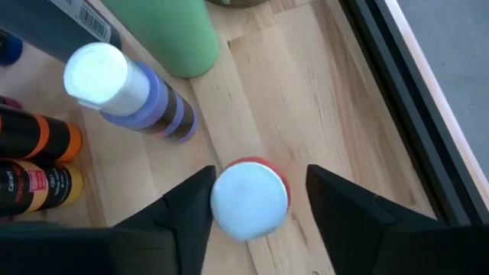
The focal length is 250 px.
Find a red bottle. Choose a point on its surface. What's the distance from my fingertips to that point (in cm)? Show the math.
Where the fingertips would meet: pixel (267, 177), depth ≈ 10.9 cm
Red bottle: pixel (250, 202), depth ≈ 8.5 cm
Ahead = object depth - fingertip depth = 8.5 - 10.9 = -2.4 cm
Right of the fingertips ≈ -0.8 cm
Down from the fingertips ≈ 0.5 cm
Distance = sqrt(ahead^2 + right^2 + down^2) = sqrt((-2.4)^2 + (-0.8)^2 + 0.5^2) = 2.6 cm
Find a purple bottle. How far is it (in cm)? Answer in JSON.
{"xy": [145, 103], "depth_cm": 11.6}
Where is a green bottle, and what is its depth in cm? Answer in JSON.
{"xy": [165, 30], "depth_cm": 13.4}
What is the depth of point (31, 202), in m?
0.151
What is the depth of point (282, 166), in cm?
18.2
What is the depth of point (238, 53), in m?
0.200
